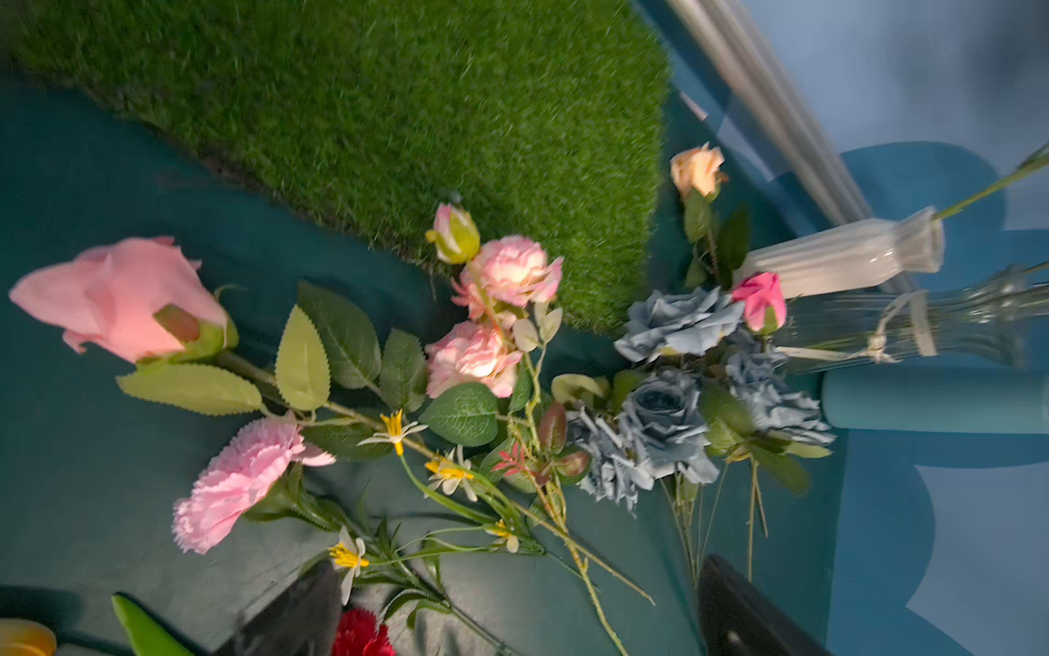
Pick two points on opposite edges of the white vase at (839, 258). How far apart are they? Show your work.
True size ≈ 5.6 cm
Opposite edges: (833, 228), (847, 289)
Apparent size = √((847 - 833)² + (289 - 228)²) = 63 px
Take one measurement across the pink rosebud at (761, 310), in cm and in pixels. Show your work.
True size ≈ 5.2 cm
Opposite edges: (753, 276), (766, 332)
Apparent size = √((766 - 753)² + (332 - 276)²) = 57 px
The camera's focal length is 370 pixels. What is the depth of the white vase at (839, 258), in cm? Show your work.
Depth = focal length × true size / apparent size = 370 × 5.6 / 63 = 32.9 cm
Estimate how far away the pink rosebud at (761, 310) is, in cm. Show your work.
Depth = focal length × true size / apparent size = 370 × 5.2 / 57 = 33.8 cm
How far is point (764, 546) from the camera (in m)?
0.490
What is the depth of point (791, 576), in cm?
53.0
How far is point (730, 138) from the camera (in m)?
0.429
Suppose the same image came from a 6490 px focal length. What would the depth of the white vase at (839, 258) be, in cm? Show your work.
Depth = focal length × true size / apparent size = 6490 × 5.6 / 63 = 576.9 cm
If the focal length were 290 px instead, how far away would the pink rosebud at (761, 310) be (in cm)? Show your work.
Depth = focal length × true size / apparent size = 290 × 5.2 / 57 = 26.5 cm
